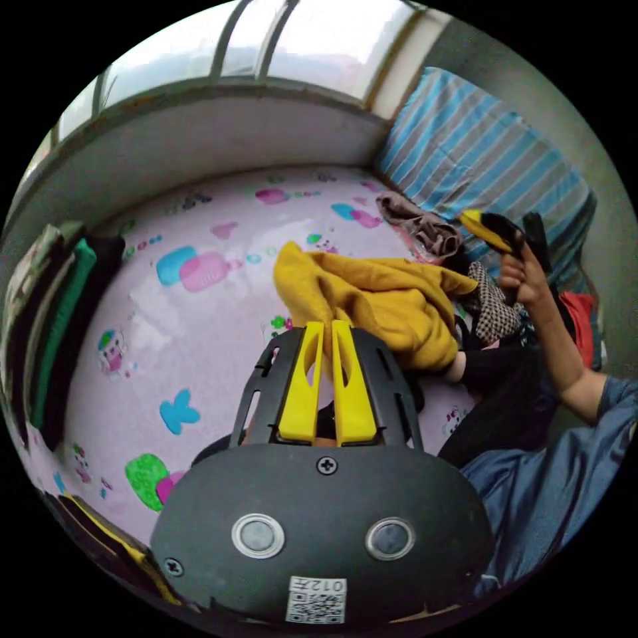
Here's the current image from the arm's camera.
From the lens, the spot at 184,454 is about 25.8 cm away.
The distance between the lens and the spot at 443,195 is 74.5 cm.
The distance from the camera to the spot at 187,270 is 42.3 cm.
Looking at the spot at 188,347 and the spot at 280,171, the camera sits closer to the spot at 188,347.
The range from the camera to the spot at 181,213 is 51.5 cm.
